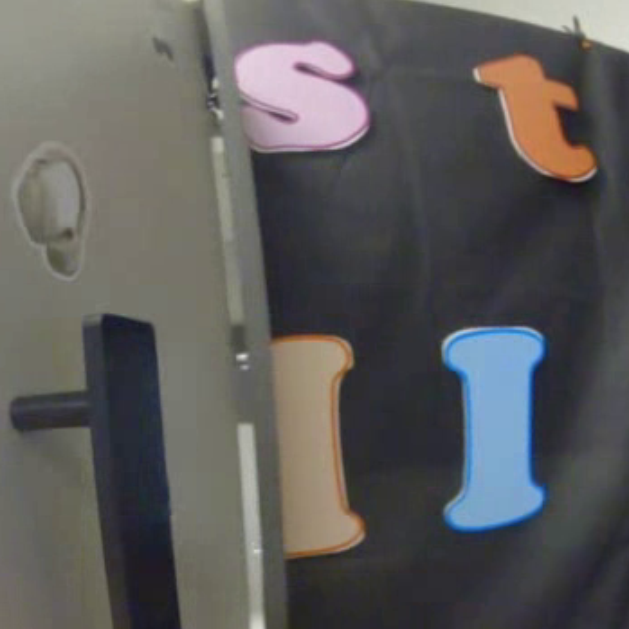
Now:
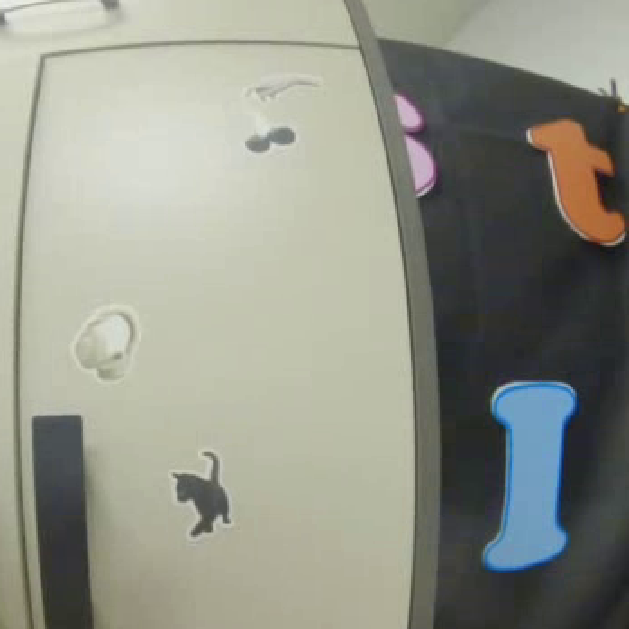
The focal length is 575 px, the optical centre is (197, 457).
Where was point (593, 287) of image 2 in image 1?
[561, 226]
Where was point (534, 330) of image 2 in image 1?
[490, 273]
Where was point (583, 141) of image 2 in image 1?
[540, 77]
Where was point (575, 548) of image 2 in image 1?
[554, 506]
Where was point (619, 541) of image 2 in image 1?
[605, 499]
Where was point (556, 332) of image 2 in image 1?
[516, 274]
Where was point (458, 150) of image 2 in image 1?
[395, 93]
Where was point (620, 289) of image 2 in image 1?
[594, 227]
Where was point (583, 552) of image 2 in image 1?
[563, 510]
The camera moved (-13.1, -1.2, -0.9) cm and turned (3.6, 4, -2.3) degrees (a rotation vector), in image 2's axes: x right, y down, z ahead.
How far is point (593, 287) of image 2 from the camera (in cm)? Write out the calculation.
In image 1: (561, 226)
Lens distortion: too large to triangulate
Depth ~ 68.8 cm
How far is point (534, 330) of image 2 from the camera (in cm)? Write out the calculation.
In image 1: (490, 273)
Lens distortion: too large to triangulate
Depth ~ 70.4 cm
